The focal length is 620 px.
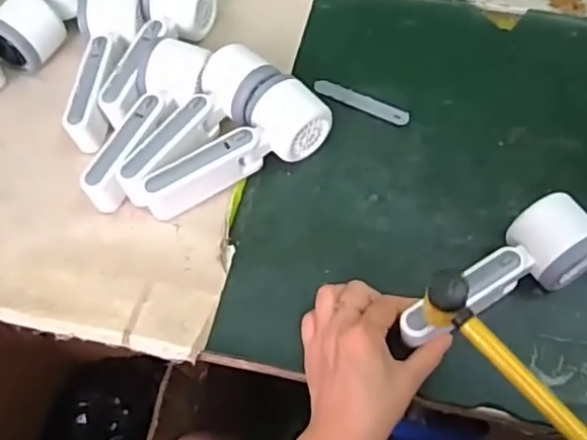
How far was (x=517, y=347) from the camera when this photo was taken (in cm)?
45.8

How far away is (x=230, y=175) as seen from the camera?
0.524 metres

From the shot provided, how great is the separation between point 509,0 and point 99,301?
1.614 ft

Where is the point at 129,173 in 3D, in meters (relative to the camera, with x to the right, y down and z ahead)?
(-0.131, -0.037, 0.503)

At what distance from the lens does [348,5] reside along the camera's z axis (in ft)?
2.094

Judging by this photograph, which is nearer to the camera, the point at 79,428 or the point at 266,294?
the point at 266,294

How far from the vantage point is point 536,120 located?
55.1 cm

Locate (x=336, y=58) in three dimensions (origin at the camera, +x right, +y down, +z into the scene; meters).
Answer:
(0.042, -0.157, 0.605)

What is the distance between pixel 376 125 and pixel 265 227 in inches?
5.51

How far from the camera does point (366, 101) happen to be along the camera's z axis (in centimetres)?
57.3

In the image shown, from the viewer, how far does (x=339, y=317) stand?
1.435ft

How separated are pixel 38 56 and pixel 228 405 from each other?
0.500 m

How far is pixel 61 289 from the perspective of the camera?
0.507 m

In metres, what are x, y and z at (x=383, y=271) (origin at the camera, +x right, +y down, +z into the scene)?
(0.072, 0.041, 0.495)

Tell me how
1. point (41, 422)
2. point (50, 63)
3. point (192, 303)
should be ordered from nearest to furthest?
point (192, 303) → point (50, 63) → point (41, 422)

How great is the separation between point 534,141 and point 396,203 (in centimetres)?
13.8

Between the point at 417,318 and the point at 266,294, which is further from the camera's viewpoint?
the point at 266,294

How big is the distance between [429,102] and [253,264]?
0.224 metres

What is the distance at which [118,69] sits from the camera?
567 millimetres

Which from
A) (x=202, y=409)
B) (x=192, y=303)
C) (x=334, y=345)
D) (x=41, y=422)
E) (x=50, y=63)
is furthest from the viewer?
(x=41, y=422)

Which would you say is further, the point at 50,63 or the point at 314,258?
the point at 50,63

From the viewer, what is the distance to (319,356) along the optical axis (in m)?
0.437

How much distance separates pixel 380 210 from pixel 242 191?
0.393 feet
